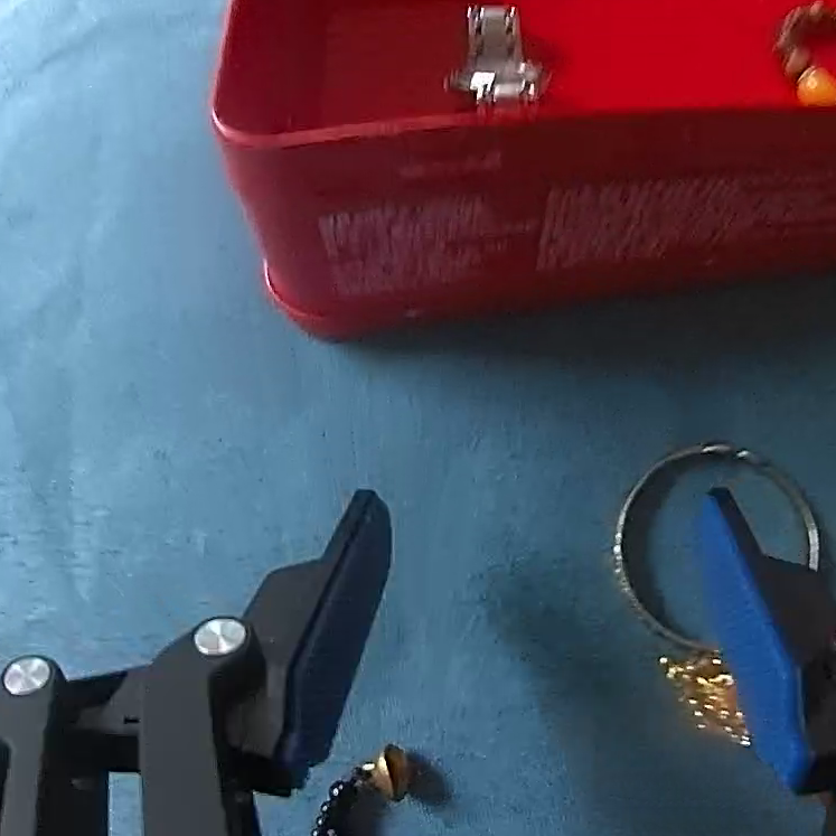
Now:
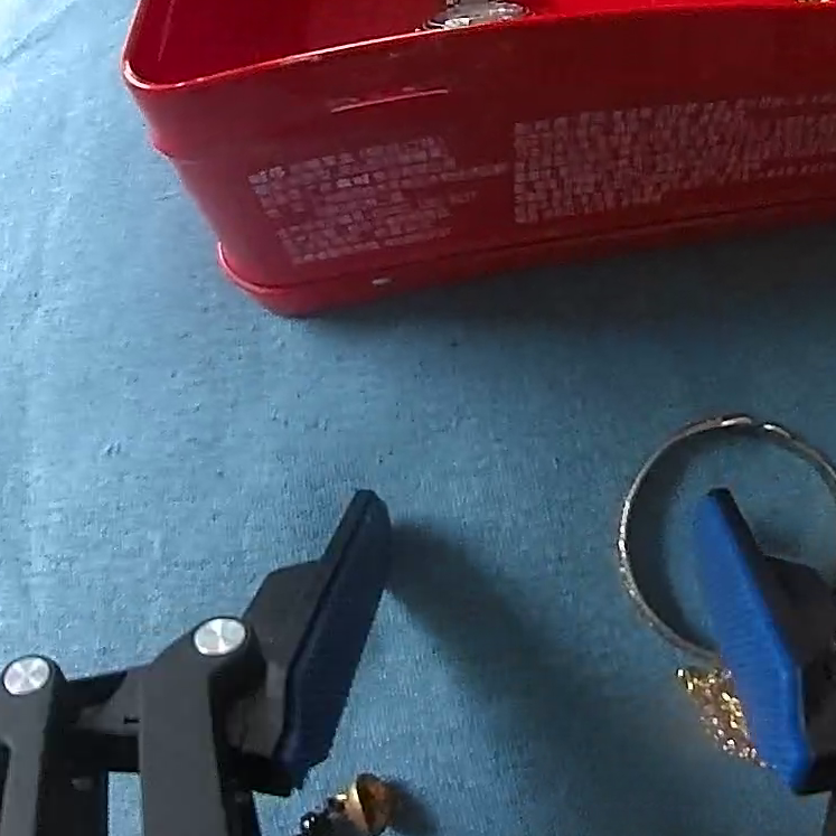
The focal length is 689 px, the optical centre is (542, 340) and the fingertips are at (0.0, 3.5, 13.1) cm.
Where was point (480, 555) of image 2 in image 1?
[495, 555]
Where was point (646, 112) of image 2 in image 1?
[658, 185]
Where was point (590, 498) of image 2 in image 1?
[590, 509]
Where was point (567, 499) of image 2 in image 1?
[570, 509]
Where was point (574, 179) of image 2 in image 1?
[590, 236]
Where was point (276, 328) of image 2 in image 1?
[313, 349]
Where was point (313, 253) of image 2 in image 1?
[360, 287]
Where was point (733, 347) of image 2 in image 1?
[717, 384]
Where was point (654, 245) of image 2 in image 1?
[653, 292]
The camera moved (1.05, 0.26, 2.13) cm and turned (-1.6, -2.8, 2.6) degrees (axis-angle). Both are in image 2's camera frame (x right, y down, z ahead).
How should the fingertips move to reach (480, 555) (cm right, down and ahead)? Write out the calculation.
Same point in image 1: (495, 555)
Lens distortion: small
Without the rotation = (495, 555) rotated by (1.6, 2.8, -2.6) degrees = (538, 535)
Parallax in x = 538 - 480 = 58 px
Pixels from centre = 538 - 542 = -4 px
Depth = (focal length × move right - pixels from centre × move ahead) / parallax = (689 × 1.05 - (-4) × 2.13) / 58 = (723.45 - (-8.52)) / 58 = 731.97 / 58 = 12.6 cm
Right of the camera ≈ -1.2 cm
Down from the camera ≈ 4.1 cm
Offset = (right, down, depth) - fingertips = (-1.2, 4.1, 12.6) - (0.0, 3.5, 13.1) = (-1.2, 0.6, -0.5) cm
Would the fingertips close on that exact spot? yes
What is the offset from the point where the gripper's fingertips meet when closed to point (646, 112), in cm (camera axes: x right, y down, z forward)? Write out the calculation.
Same point in image 1: (658, 185)
Lens distortion: too large to triangulate
Depth ≈ 11.1 cm
Right of the camera ≈ 1.8 cm
Down from the camera ≈ -3.9 cm
Offset = (right, down, depth) - fingertips = (1.8, -3.9, 11.1) - (0.0, 3.5, 13.1) = (1.8, -7.4, -2.0) cm
Would the fingertips close on that exact spot? no
